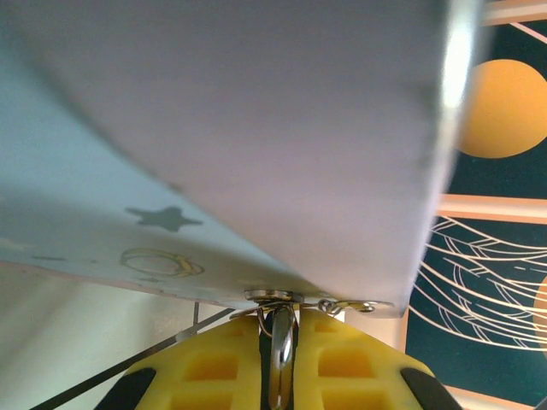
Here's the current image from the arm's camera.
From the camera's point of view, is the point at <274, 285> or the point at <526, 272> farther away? the point at <526, 272>
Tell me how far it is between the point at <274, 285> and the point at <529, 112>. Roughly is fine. roughly 69 centimetres
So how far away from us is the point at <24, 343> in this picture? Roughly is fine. roughly 9 centimetres
